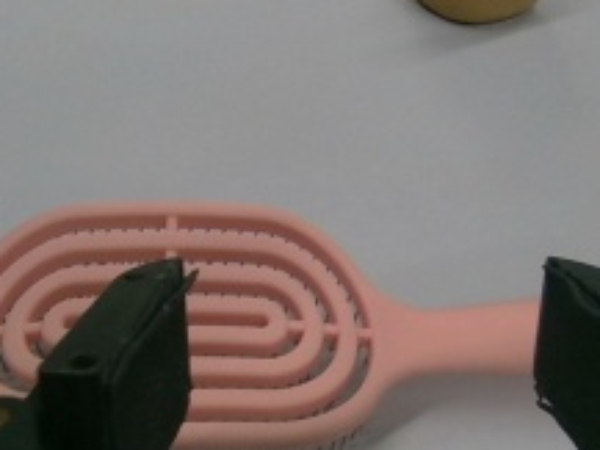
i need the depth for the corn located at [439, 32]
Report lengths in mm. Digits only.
not in frame
